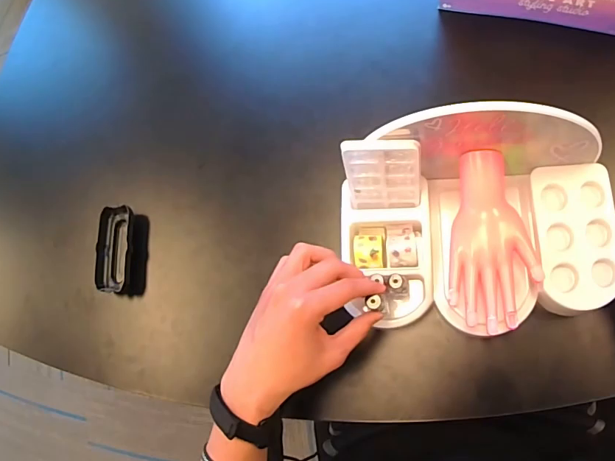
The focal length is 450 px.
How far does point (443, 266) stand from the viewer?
43.7cm

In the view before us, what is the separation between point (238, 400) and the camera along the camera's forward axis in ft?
1.169

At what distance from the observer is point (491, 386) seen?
1.392 ft

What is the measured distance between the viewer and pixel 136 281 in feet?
1.808

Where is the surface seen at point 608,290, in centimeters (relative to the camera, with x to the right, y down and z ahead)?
(29.2, 7.2, 37.7)

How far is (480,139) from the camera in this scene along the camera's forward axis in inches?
16.13

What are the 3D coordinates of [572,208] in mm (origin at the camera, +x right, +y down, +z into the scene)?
(266, -15, 402)

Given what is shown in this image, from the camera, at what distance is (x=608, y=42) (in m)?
0.491

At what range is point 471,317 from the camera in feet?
1.264

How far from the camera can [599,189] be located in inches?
15.61

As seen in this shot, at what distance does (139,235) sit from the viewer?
1.855 feet
